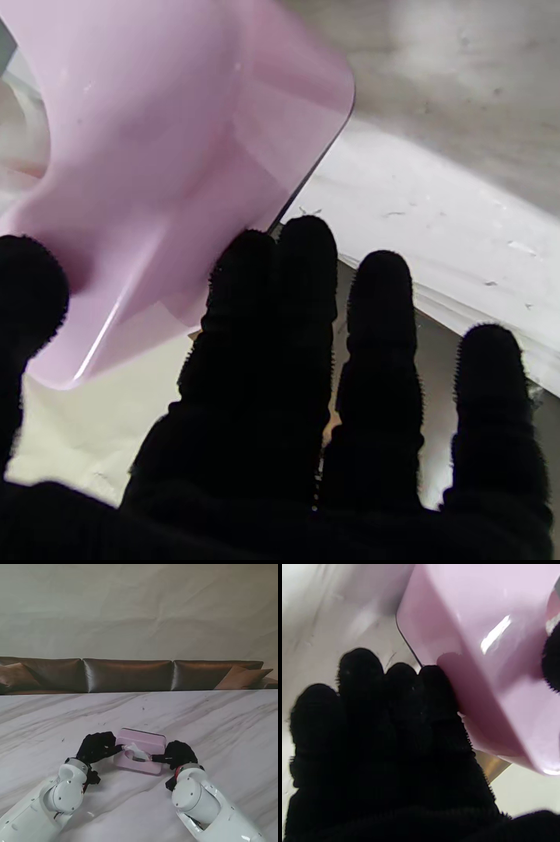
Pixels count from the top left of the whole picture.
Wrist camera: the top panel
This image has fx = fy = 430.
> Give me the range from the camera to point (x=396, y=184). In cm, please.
22.1
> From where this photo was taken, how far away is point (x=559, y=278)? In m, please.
0.201
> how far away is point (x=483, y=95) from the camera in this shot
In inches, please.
5.1
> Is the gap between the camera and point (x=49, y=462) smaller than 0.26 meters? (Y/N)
N.
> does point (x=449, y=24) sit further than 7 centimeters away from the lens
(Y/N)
Y.
